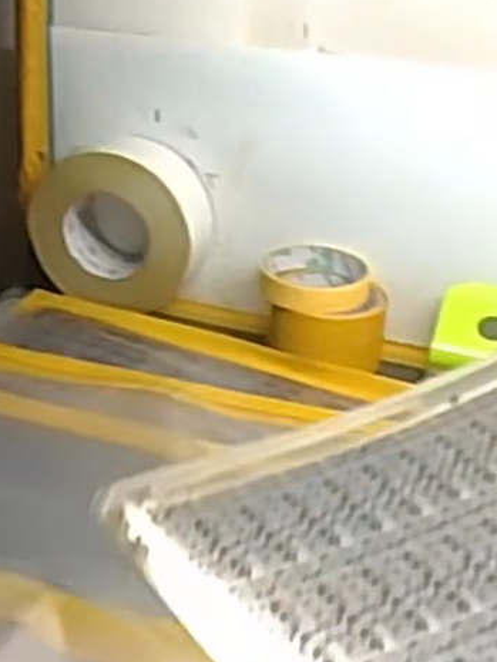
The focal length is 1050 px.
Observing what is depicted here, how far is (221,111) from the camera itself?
848 mm

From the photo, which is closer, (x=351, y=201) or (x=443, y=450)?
(x=443, y=450)

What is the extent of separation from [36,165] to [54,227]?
5.7cm

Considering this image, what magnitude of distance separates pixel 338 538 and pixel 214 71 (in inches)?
22.59

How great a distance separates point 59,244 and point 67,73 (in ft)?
0.475

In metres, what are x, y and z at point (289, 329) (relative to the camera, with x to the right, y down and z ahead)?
(0.031, -0.001, 0.815)

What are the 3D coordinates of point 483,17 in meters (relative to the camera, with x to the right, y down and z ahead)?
(0.209, -0.281, 0.959)

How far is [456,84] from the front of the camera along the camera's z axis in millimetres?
803

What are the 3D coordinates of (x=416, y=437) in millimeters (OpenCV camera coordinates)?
(60, 39, 393)

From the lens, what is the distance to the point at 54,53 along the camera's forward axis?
33.86 inches

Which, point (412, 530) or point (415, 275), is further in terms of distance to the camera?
point (415, 275)

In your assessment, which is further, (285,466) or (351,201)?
(351,201)

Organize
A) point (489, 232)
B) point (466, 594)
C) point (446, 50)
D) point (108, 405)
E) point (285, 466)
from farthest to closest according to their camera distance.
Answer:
point (446, 50), point (489, 232), point (108, 405), point (285, 466), point (466, 594)

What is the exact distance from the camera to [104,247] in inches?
36.07

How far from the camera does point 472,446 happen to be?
39.2cm

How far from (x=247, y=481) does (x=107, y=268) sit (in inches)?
22.53

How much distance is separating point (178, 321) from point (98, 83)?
211 mm

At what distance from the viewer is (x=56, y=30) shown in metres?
0.853

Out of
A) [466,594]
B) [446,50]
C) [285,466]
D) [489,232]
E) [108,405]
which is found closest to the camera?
[466,594]

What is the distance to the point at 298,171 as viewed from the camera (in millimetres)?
861

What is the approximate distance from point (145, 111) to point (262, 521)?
584mm

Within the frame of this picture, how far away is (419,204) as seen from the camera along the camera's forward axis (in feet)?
2.778

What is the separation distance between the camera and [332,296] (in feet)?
2.659
